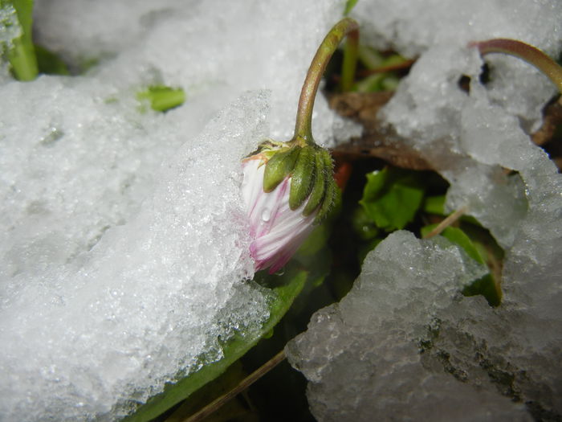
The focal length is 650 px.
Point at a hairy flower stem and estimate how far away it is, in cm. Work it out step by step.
Position in the image: (319, 71)
Endpoints: (294, 141), (352, 19)
Apparent size = √((352 - 294)² + (141 - 19)²) = 135 px
True size ≈ 1.6 cm
Depth = focal length · true size / apparent size = 650 · 1.6 / 135 = 7.7 cm
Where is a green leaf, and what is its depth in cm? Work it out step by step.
Position in the image: (229, 350)
Endpoints: (126, 420), (306, 277)
Apparent size = √((306 - 126)² + (420 - 277)²) = 230 px
True size ≈ 2.4 cm
Depth = focal length · true size / apparent size = 650 · 2.4 / 230 = 6.8 cm
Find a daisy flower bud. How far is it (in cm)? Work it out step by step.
Position in the image: (295, 170)
Endpoints: (261, 268), (343, 20)
Apparent size = √((343 - 261)² + (268 - 20)²) = 261 px
True size ≈ 2.8 cm
Depth = focal length · true size / apparent size = 650 · 2.8 / 261 = 7.0 cm
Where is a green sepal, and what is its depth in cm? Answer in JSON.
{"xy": [327, 187], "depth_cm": 7.1}
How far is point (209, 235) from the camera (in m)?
0.067
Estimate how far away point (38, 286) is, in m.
0.068
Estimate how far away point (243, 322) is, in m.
0.070
